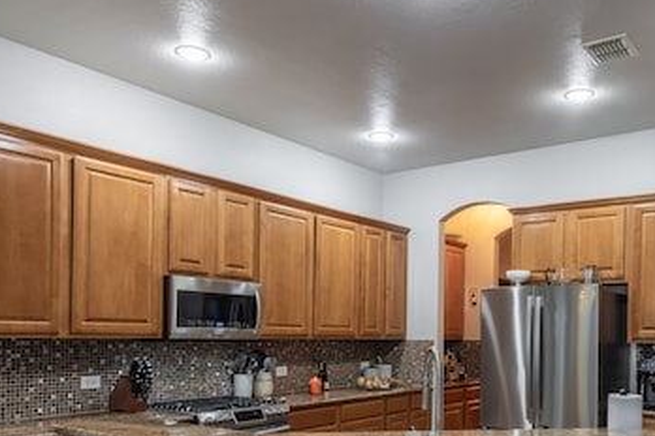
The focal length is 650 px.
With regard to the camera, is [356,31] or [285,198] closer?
[356,31]

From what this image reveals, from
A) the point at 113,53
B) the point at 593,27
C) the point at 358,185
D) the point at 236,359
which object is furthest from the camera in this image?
the point at 358,185

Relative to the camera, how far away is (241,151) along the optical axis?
5045 mm

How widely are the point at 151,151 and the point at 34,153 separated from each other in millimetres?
981

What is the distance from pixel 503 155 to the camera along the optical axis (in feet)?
18.2

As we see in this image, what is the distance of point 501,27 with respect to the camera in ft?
10.5

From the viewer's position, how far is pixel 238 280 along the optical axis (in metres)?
4.47

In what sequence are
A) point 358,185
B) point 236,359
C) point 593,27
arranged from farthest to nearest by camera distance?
point 358,185 → point 236,359 → point 593,27

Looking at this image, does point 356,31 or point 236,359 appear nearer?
point 356,31

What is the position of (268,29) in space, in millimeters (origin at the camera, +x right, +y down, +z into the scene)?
(-278, -925, 3392)

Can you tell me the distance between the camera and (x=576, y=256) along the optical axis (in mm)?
4787

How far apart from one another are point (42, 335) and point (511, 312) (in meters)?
2.94

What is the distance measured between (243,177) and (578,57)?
8.44 ft

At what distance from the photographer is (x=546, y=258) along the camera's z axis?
4.97 meters

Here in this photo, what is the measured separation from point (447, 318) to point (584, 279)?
1989 mm

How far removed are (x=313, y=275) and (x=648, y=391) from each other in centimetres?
256

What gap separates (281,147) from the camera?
5.37 metres

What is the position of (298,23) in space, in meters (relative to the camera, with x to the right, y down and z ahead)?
(-0.13, -0.93, 3.31)

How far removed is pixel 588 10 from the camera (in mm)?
2974

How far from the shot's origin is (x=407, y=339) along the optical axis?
5901mm

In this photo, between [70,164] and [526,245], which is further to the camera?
[526,245]

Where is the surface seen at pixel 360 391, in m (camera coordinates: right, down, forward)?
(0.28, 1.46, 5.35)

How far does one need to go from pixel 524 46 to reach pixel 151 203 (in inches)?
90.0
